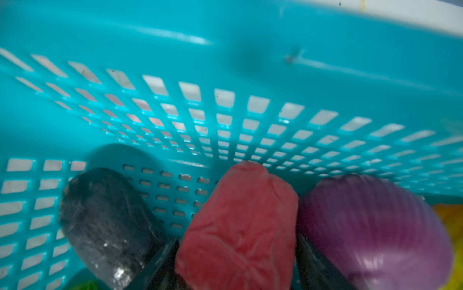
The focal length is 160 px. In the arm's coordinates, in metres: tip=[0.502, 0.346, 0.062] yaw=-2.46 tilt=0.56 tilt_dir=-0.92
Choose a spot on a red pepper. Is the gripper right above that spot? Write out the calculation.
Red pepper: at (240, 200)
Spot straight below the gripper: (233, 245)
Gap right in the image ≈ 0.004 m
Gap up in the image ≈ 0.027 m
Image right, in the arm's axes = (cos(yaw), sin(yaw)) = (cos(-2.46), sin(-2.46)) = (-0.777, -0.630)
Image up, in the arm's axes = (-sin(yaw), cos(yaw)) = (0.630, -0.777)
Move = gap right * image right + gap up * image up = 0.004 * (-0.777, -0.630) + 0.027 * (0.630, -0.777) = (0.014, -0.023) m
Target = tip + move = (0.502, 0.346) + (0.014, -0.023) = (0.516, 0.323) m
Distance to move = sqrt(0.014^2 + (-0.023)^2) = 0.027 m
Lined up (within 0.02 m)? 0.027 >= 0.02, so no
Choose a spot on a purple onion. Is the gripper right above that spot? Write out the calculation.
Purple onion: at (371, 226)
Spot straight below the gripper: (233, 245)
Gap right in the image ≈ 0.064 m
Gap up in the image ≈ 0.016 m
Image right, in the arm's axes = (cos(yaw), sin(yaw)) = (cos(-2.46), sin(-2.46)) = (-0.777, -0.630)
Image up, in the arm's axes = (-sin(yaw), cos(yaw)) = (0.630, -0.777)
Move = gap right * image right + gap up * image up = 0.064 * (-0.777, -0.630) + 0.016 * (0.630, -0.777) = (-0.040, -0.053) m
Target = tip + move = (0.502, 0.346) + (-0.040, -0.053) = (0.462, 0.293) m
Distance to move = sqrt((-0.040)^2 + (-0.053)^2) = 0.066 m
Lined up (within 0.02 m)? 0.066 >= 0.02, so no
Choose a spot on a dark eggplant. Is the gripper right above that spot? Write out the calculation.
Dark eggplant: at (105, 220)
Spot straight below the gripper: (233, 245)
Gap right in the image ≈ -0.073 m
Gap up in the image ≈ 0.015 m
Image right, in the arm's axes = (cos(yaw), sin(yaw)) = (cos(-2.46), sin(-2.46)) = (-0.777, -0.630)
Image up, in the arm's axes = (-sin(yaw), cos(yaw)) = (0.630, -0.777)
Move = gap right * image right + gap up * image up = -0.073 * (-0.777, -0.630) + 0.015 * (0.630, -0.777) = (0.066, 0.034) m
Target = tip + move = (0.502, 0.346) + (0.066, 0.034) = (0.568, 0.380) m
Distance to move = sqrt(0.066^2 + 0.034^2) = 0.074 m
Lined up (within 0.02 m)? 0.074 >= 0.02, so no
